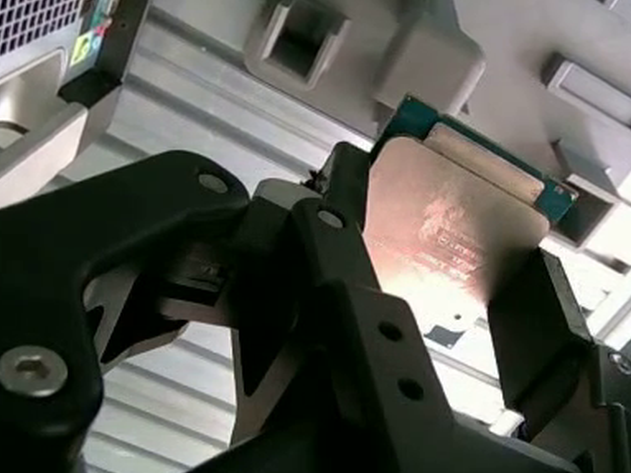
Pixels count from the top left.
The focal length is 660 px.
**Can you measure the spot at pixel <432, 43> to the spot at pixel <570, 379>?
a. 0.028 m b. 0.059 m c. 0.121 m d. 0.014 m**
c.

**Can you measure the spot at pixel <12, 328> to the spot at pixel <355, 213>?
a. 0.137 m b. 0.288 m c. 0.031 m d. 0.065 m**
d.

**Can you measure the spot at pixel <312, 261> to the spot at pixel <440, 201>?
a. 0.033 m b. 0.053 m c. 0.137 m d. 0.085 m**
b.

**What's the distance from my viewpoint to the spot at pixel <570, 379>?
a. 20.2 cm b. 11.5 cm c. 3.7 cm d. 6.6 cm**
b.

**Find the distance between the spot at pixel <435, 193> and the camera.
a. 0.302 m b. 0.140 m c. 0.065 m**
b.

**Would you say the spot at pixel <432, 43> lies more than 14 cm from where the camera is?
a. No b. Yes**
b.

